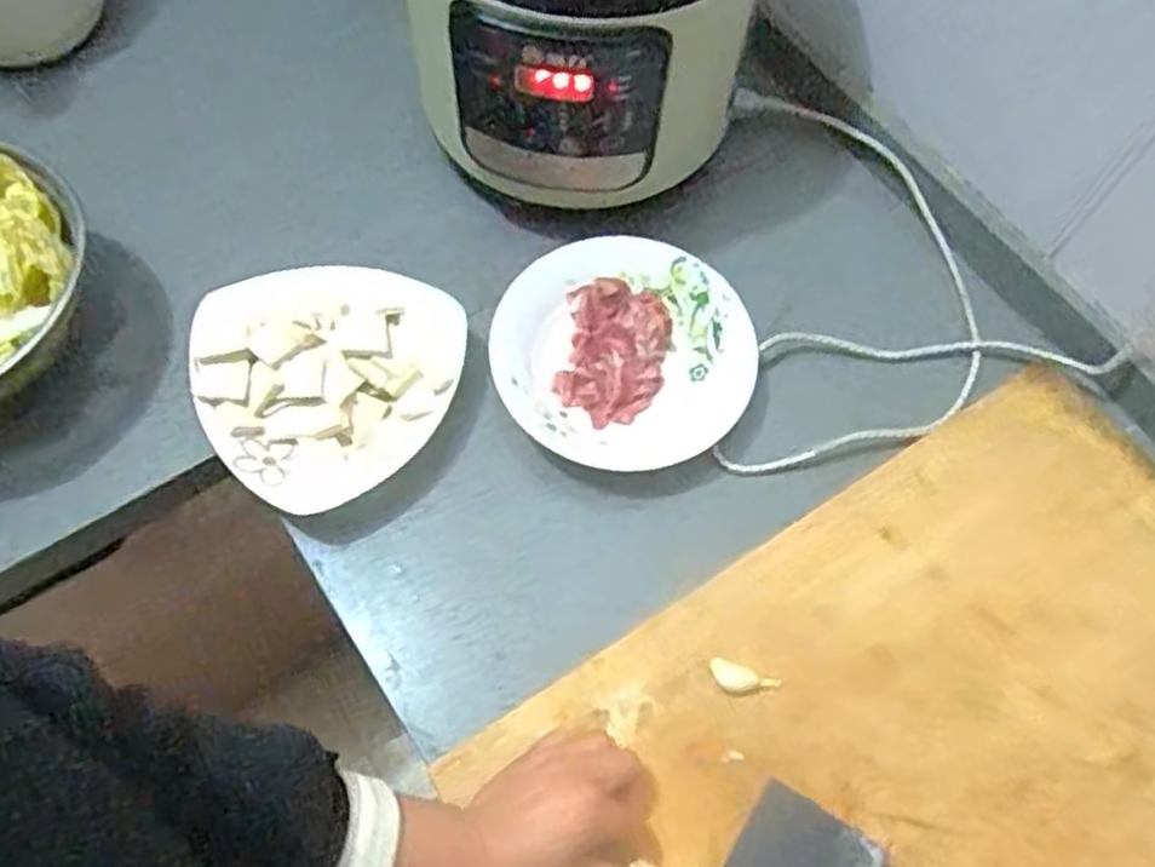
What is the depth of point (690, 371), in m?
0.675
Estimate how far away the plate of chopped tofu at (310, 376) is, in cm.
66.8
